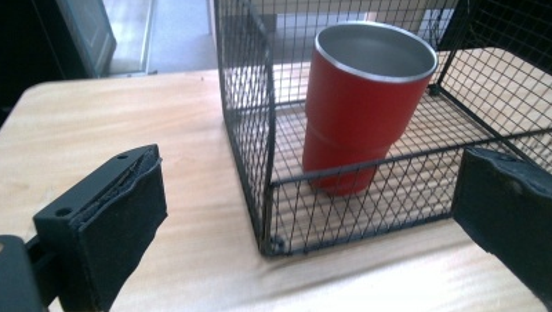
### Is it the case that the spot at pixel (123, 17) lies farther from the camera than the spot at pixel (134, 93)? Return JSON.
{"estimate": true}

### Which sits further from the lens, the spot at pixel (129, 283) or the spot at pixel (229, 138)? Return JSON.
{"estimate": "spot at pixel (229, 138)"}

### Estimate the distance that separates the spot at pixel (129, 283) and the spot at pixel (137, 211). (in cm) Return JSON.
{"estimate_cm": 19.2}

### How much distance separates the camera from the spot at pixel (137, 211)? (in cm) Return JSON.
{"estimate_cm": 7.3}

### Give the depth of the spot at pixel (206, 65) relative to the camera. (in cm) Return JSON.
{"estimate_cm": 168.7}

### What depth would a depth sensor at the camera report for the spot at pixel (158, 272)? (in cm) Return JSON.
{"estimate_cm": 23.4}

